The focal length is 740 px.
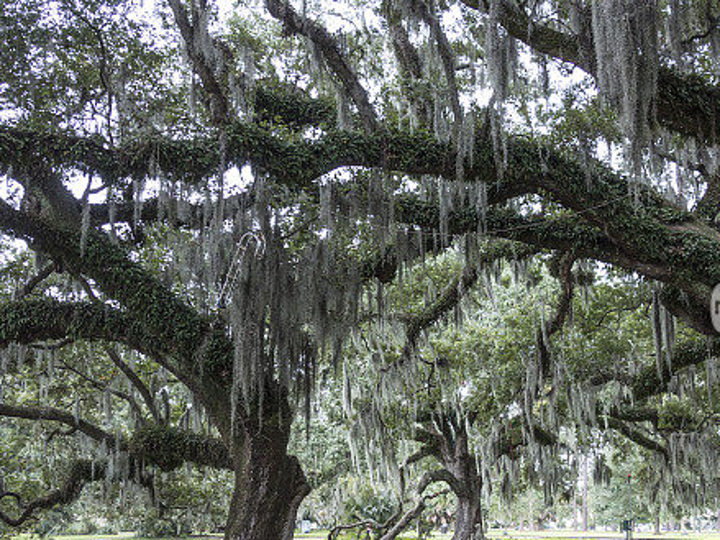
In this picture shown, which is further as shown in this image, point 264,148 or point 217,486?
point 217,486

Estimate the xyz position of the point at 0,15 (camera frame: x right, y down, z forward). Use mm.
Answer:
(-4051, -2872, 8971)

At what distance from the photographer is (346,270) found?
948 cm

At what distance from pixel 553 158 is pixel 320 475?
1652 centimetres

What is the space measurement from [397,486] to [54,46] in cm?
1260

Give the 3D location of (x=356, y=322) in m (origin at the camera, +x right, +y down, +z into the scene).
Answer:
(-0.03, 0.68, 9.53)

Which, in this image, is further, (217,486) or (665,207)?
(217,486)

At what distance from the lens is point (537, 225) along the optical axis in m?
8.83

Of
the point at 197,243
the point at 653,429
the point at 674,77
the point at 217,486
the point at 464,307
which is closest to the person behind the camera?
the point at 674,77

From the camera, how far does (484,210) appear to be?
8.18 m

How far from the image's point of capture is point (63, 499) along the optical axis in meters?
13.8

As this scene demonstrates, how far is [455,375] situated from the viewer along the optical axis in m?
17.9

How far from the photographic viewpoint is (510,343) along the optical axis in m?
14.8

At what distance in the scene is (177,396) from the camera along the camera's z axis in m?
16.6

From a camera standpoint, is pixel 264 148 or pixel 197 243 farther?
pixel 197 243

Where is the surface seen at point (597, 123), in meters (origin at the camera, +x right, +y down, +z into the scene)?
(2.80, -1.71, 8.65)

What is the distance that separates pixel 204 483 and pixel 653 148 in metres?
18.0

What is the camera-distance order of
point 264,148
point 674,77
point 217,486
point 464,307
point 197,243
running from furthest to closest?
point 217,486, point 464,307, point 197,243, point 264,148, point 674,77

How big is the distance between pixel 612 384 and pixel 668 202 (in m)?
7.24

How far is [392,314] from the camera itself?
11.9m

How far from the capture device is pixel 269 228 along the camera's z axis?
860 cm

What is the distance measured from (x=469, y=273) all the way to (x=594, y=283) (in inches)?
158

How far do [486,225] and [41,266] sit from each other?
6.57 m
